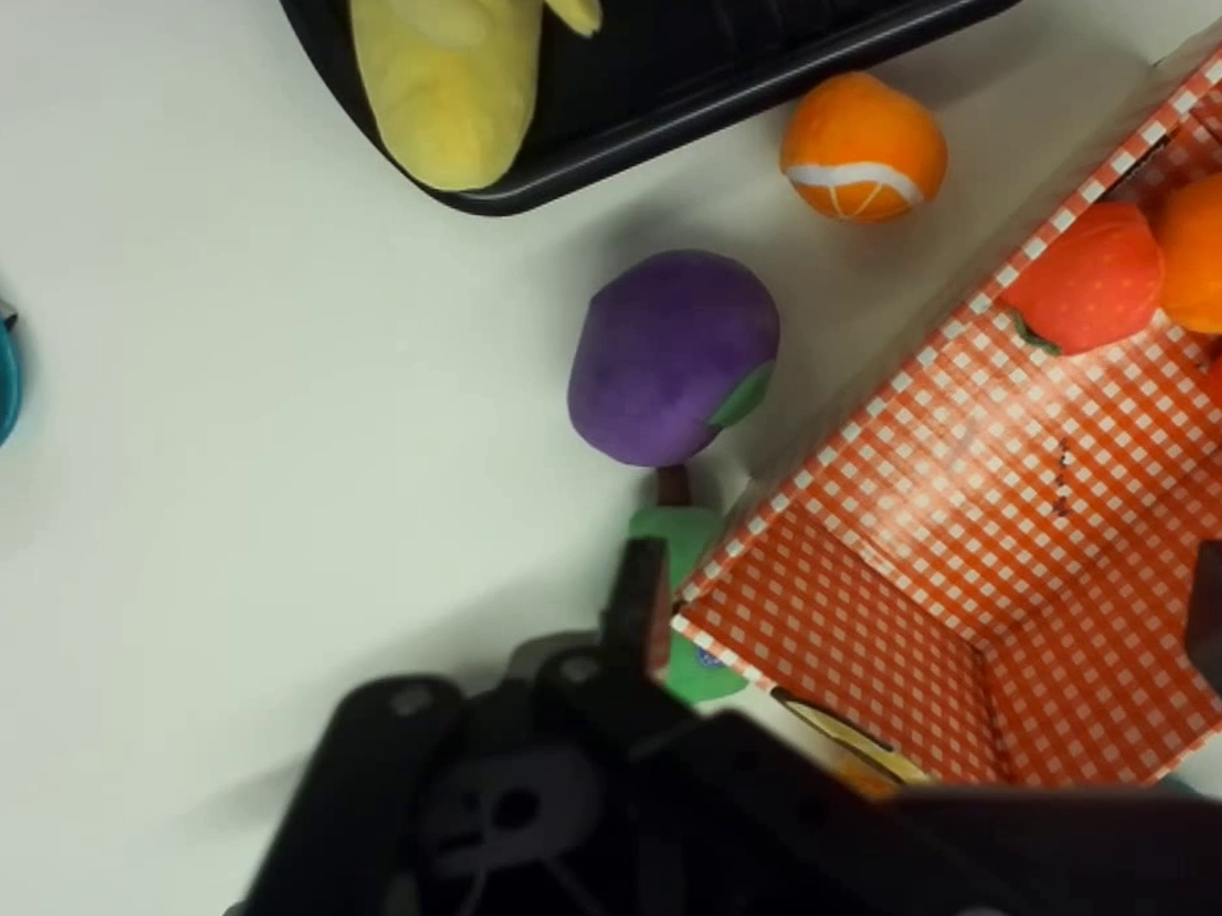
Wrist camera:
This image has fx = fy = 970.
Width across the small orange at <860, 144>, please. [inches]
approx. 2.1 inches
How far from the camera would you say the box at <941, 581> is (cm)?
approx. 41.5 centimeters
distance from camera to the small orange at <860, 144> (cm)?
approx. 30.7 centimeters
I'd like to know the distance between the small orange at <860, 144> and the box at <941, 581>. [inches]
approx. 7.7 inches
